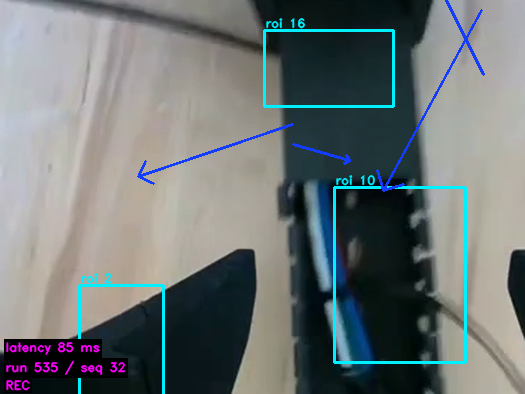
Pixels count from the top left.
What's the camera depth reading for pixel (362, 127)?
16.5 centimeters.
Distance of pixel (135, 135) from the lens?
22.0 centimeters.
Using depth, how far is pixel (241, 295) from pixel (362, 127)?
9.2 centimeters.
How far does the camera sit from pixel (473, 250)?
20.3 centimeters.
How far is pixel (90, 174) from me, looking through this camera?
21.9 centimeters.
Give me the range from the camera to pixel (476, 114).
21.1 centimeters.
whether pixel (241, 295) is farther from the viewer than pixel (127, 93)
No.
